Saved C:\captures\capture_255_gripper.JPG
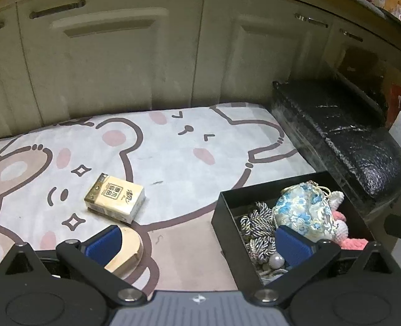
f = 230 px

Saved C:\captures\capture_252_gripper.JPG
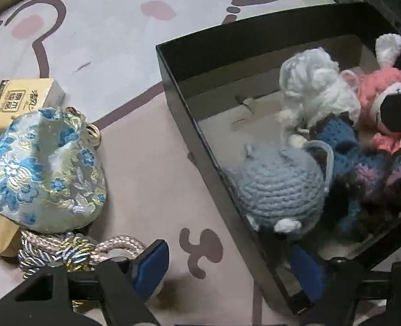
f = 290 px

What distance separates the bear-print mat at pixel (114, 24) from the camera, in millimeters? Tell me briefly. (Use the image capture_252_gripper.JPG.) Maybe 286mm.
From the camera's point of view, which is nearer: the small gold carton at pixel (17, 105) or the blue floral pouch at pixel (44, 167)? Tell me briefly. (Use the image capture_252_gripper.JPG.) Going with the blue floral pouch.
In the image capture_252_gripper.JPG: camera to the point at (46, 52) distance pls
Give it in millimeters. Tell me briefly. Approximately 277mm.
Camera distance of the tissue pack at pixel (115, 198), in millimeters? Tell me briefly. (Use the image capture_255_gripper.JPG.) Roughly 304mm from the viewpoint.
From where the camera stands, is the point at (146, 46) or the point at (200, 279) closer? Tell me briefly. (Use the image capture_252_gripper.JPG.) Looks like the point at (200, 279).
